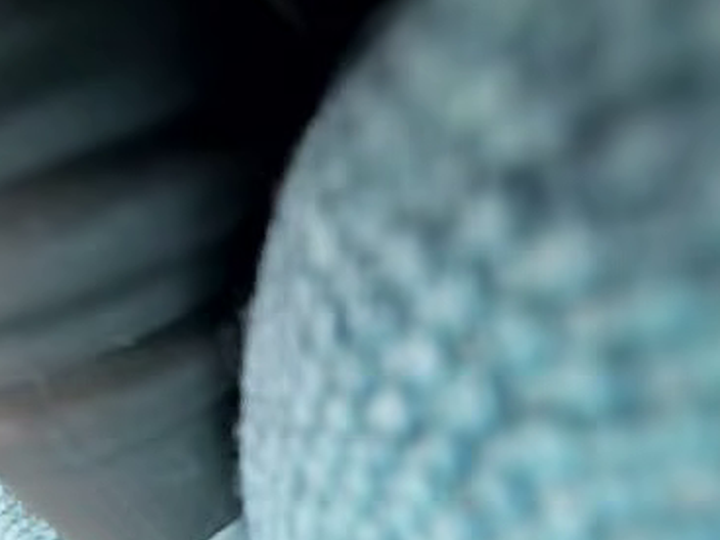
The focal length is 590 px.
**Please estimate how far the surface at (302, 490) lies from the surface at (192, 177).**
about 3.9 centimeters

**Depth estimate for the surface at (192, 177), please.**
about 6.3 centimeters

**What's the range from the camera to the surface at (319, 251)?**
about 5.8 centimeters

